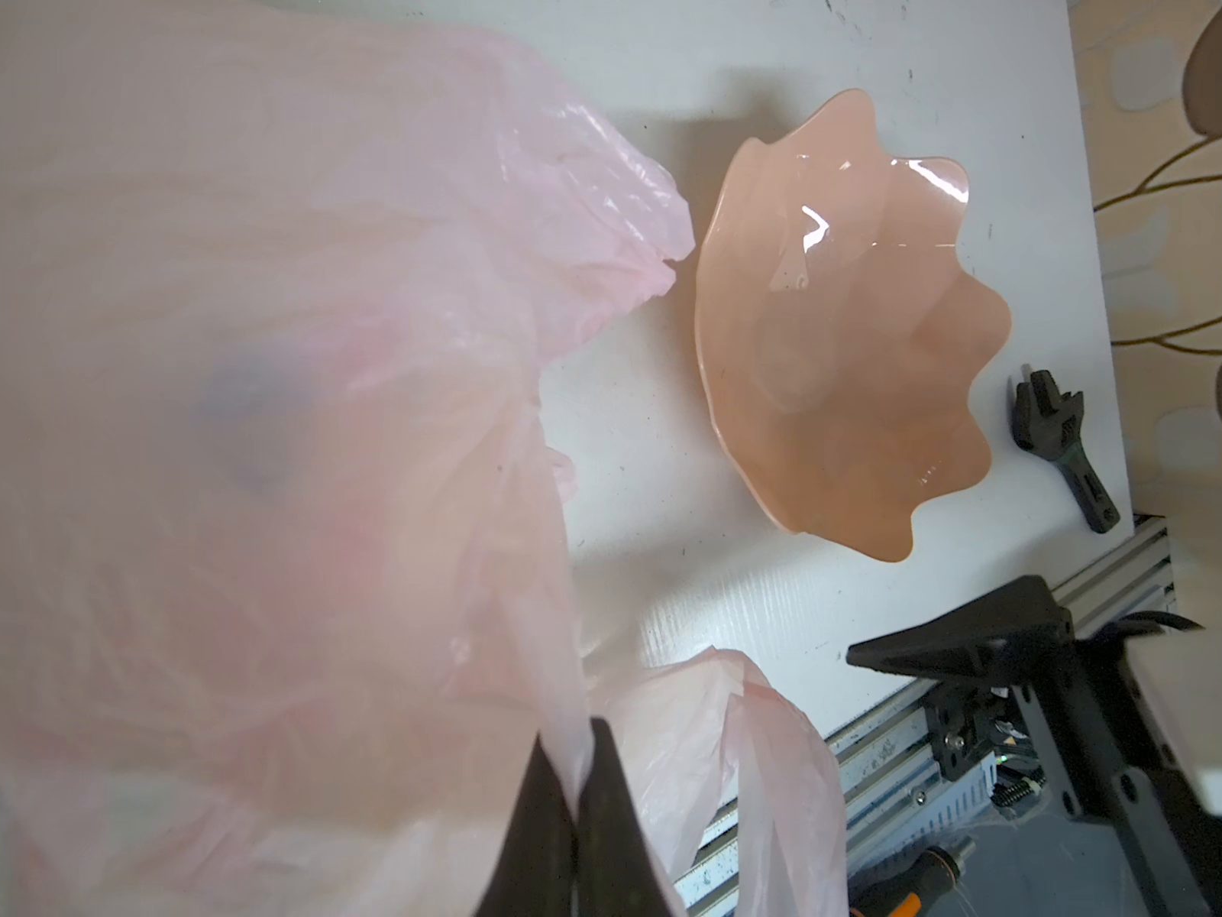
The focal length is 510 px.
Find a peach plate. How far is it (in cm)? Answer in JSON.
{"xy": [851, 332], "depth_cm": 37.0}
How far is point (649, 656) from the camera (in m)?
0.315
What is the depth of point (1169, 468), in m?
0.541
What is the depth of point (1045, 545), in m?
0.468
